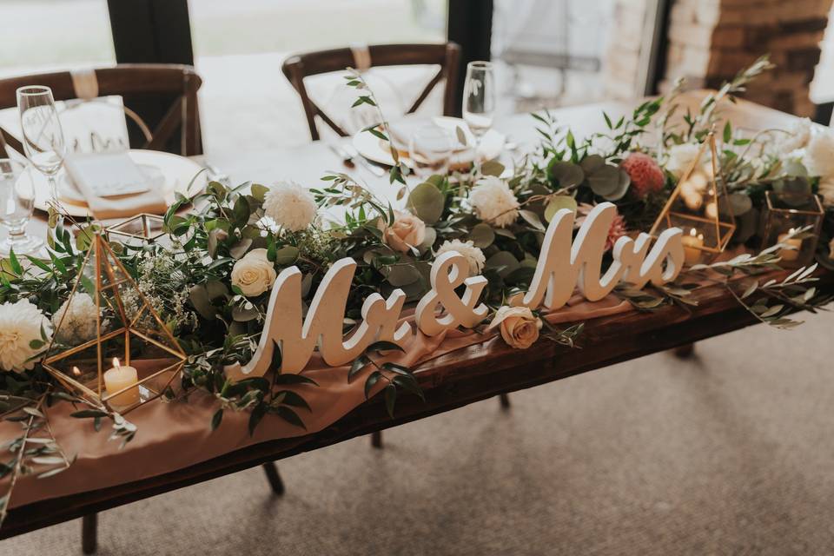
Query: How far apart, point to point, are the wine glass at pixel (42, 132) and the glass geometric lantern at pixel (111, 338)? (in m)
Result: 0.46 m
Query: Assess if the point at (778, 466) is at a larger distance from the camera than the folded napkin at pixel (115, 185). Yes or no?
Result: yes
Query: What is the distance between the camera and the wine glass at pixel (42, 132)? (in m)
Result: 1.81 m
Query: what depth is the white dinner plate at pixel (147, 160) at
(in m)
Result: 2.14 m
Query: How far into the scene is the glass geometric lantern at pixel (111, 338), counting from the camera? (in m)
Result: 1.53 m
